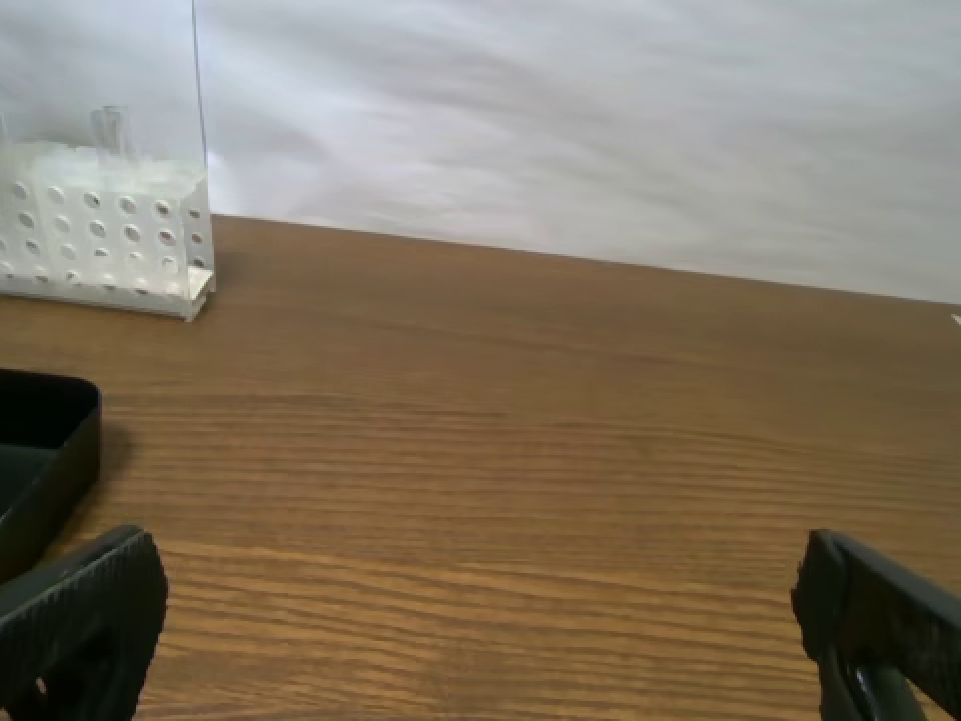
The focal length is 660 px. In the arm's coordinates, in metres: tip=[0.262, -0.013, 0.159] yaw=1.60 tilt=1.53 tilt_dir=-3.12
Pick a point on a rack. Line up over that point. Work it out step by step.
Rack: at (51, 231)
Spot straight below the gripper: below the image
Gap right in the image ≈ -0.269 m
Gap up in the image ≈ 0.330 m
Image right, in the arm's axes = (cos(yaw), sin(yaw)) = (cos(1.60), sin(1.60)) = (-0.029, 1.000)
Image up, in the arm's axes = (-sin(yaw), cos(yaw)) = (-1.000, -0.029)
Move = gap right × image right + gap up × image up = -0.269 × (-0.029, 1.000) + 0.330 × (-1.000, -0.029) = (-0.322, -0.279) m
New position = tip + move = (0.262, -0.013) + (-0.322, -0.279) = (-0.060, -0.292) m
Length of the move = √((-0.322)² + (-0.279)²) = 0.426 m
Lined up already (within 0.02 m)? 0.426 ≥ 0.02, so no
